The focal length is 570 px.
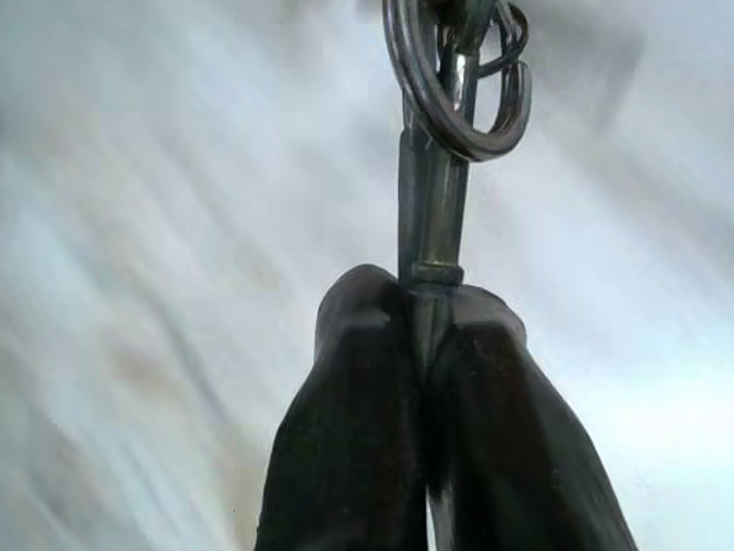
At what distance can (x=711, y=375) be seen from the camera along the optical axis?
0.614m

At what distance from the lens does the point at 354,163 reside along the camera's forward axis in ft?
2.717

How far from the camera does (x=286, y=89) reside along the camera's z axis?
0.872m

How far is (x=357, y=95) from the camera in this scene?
810 mm

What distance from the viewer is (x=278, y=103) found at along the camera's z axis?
88.5cm

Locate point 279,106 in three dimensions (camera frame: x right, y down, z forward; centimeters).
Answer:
(-13.8, -26.8, 88.4)

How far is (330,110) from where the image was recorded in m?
0.836

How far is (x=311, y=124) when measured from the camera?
85.8cm

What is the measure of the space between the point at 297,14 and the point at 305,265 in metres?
0.384

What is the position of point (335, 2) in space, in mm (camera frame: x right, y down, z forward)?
(-46, -397, 805)

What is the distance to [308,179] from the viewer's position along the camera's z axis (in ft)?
2.875
